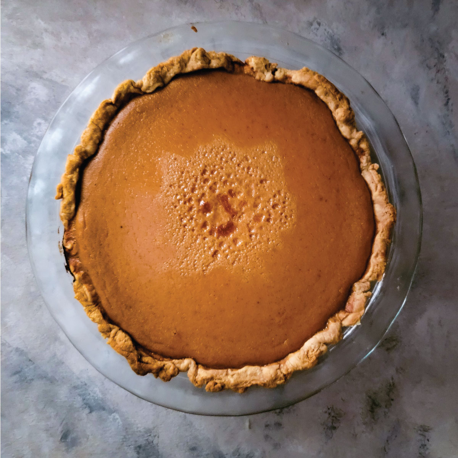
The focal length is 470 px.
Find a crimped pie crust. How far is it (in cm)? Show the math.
Position in the image: (333, 323)
Edges: (215, 53), (240, 391)
Apparent size = sqrt((240 - 215)^2 + (391 - 53)^2) = 339 px
Actual size: about 22.3 cm
Distance from the camera = focal length * actual size / apparent size = 470 * 22.3 / 339 = 30.9 cm
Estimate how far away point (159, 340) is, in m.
0.31
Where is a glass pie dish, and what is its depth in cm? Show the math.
Position in the image: (243, 49)
Edges: (29, 211), (419, 216)
Apparent size = sqrt((419 - 29)^2 + (216 - 211)^2) = 390 px
Actual size: about 27.7 cm
Distance from the camera = focal length * actual size / apparent size = 470 * 27.7 / 390 = 33.4 cm
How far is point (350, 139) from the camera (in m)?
0.32
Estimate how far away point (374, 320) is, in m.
0.34
